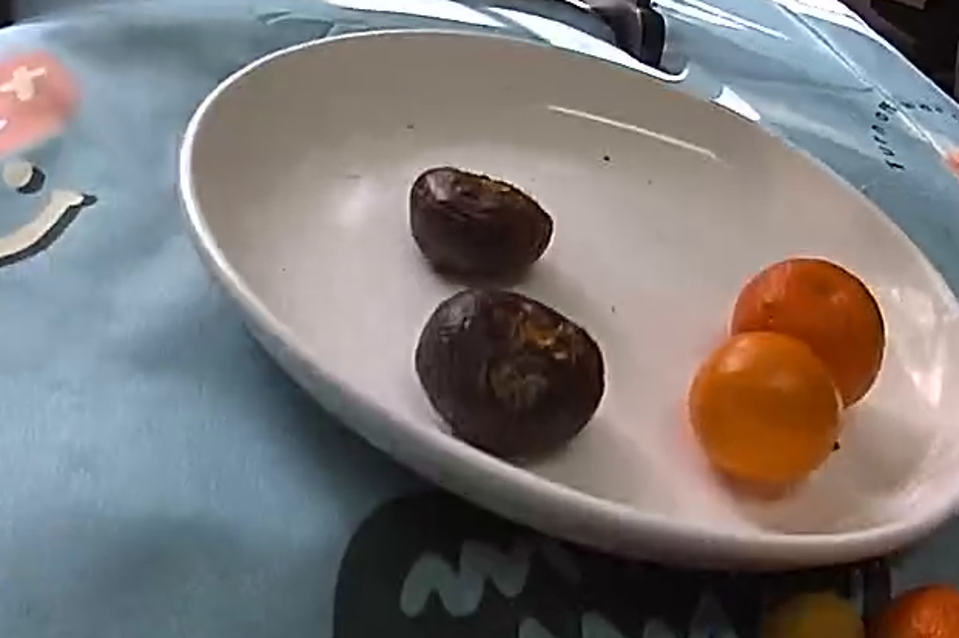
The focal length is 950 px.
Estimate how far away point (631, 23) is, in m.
0.475
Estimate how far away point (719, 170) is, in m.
0.341
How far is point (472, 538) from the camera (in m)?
0.205
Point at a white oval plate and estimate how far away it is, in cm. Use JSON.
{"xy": [669, 196], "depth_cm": 33.7}
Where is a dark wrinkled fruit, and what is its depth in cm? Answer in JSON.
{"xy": [508, 370], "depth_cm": 20.5}
